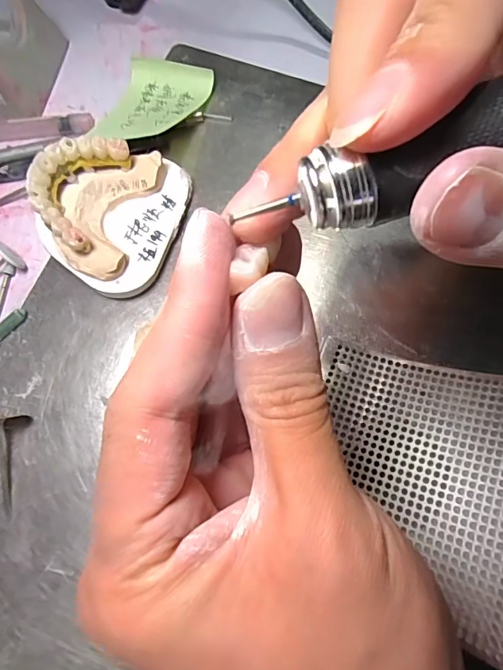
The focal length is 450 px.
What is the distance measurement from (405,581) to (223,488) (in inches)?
1.95

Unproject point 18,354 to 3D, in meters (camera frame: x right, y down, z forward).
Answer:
(-0.114, 0.010, 0.228)

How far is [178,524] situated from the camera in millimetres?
96

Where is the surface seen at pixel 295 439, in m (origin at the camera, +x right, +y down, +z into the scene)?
(0.010, 0.023, 0.097)

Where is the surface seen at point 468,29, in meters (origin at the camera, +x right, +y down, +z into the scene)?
(0.036, -0.050, 0.071)

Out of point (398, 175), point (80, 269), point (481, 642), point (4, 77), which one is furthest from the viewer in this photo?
point (4, 77)

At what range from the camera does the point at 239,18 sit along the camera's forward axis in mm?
285

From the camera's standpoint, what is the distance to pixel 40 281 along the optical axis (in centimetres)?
23.8

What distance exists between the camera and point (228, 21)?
286 millimetres

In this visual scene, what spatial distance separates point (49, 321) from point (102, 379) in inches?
1.68

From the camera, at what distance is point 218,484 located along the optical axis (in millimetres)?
120

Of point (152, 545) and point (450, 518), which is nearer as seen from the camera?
point (152, 545)

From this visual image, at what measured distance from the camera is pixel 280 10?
0.927 ft

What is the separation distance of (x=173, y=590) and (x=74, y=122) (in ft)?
0.838

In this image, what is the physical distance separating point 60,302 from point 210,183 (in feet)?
0.335

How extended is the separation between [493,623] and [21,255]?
0.264 metres

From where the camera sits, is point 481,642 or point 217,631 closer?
point 217,631

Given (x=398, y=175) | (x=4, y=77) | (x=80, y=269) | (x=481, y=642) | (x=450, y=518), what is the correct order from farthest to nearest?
1. (x=4, y=77)
2. (x=80, y=269)
3. (x=450, y=518)
4. (x=481, y=642)
5. (x=398, y=175)

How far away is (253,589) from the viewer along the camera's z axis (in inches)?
3.60

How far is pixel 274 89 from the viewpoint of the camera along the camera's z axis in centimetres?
26.8

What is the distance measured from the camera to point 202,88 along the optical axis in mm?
264

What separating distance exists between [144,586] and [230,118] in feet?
0.805

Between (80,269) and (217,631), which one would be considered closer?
(217,631)
